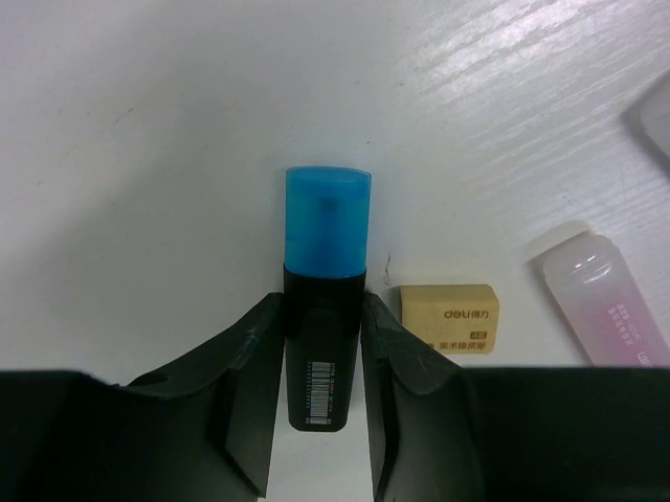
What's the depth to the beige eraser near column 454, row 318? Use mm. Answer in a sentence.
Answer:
The distance from the camera to the beige eraser near column 454, row 318 is 139 millimetres.
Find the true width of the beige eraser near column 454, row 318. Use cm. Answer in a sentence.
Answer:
Side to side, the width of the beige eraser near column 454, row 318 is about 3.2 centimetres.
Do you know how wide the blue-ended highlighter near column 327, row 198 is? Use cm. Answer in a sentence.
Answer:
The real width of the blue-ended highlighter near column 327, row 198 is roughly 2.5 centimetres.
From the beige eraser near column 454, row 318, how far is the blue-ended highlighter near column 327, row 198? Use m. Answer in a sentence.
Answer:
The distance from the beige eraser near column 454, row 318 to the blue-ended highlighter near column 327, row 198 is 0.060 metres.
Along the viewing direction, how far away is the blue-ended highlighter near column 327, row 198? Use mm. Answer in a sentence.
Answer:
Relative to the camera, the blue-ended highlighter near column 327, row 198 sits at a depth of 120 millimetres.
